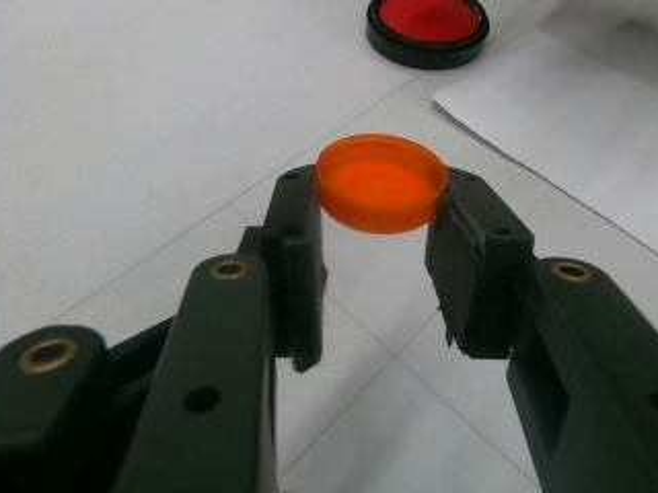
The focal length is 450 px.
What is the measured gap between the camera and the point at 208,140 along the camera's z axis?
0.207m

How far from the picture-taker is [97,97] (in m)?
0.222

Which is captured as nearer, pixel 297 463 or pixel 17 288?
pixel 297 463

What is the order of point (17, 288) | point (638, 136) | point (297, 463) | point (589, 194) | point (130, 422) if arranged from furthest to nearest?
1. point (638, 136)
2. point (589, 194)
3. point (17, 288)
4. point (297, 463)
5. point (130, 422)

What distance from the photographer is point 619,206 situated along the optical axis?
189 millimetres

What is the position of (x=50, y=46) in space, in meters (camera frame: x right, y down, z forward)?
(-0.150, -0.108, 0.244)

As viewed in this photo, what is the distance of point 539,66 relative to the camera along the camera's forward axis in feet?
0.800

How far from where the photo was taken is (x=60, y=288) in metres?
0.164

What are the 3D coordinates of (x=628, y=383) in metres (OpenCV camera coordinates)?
(0.038, 0.017, 0.055)

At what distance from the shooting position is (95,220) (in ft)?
0.594

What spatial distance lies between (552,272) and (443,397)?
81mm

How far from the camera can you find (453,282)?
95 mm

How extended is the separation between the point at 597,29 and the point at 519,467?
0.868 feet

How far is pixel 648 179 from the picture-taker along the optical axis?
19.9 cm

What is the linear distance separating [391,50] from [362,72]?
0.020 m

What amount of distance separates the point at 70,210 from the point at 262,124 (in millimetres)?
90

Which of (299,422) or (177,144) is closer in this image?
(299,422)
